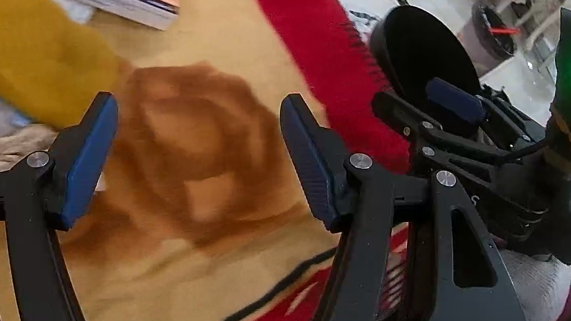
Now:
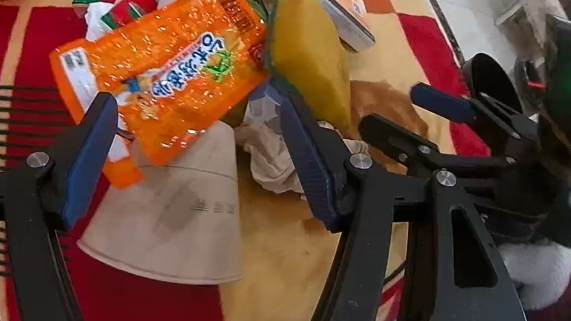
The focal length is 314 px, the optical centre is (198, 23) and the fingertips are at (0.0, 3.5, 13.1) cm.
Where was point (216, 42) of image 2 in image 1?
out of view
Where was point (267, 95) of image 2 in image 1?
out of view
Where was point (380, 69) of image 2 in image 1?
[196, 48]
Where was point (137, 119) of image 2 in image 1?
out of view
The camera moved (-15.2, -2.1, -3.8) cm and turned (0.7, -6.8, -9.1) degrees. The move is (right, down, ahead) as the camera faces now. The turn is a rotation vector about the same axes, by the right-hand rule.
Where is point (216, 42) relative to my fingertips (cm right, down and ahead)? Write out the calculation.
In image 1: out of view, so can't triangulate
Depth by eye ≈ 16.7 cm
Right of the camera = (x - centre x) * depth / focal length = (216 - 198) * 16.7 / 314 = 1.0 cm
Down from the camera = (y - centre y) * depth / focal length = (42 - 23) * 16.7 / 314 = 1.0 cm
Offset = (right, down, depth) - fingertips = (1.0, 1.0, 16.7) - (0.0, 3.5, 13.1) = (1.0, -2.5, 3.6) cm
Would closing now pinch that exact spot? no
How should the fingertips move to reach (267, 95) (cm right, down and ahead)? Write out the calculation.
In image 1: out of view, so can't triangulate
Depth by eye ≈ 18.0 cm
Right of the camera ≈ 4.1 cm
Down from the camera ≈ 4.3 cm
Offset = (right, down, depth) - fingertips = (4.1, 4.3, 18.0) - (0.0, 3.5, 13.1) = (4.1, 0.8, 4.9) cm
Would closing now pinch that exact spot? no
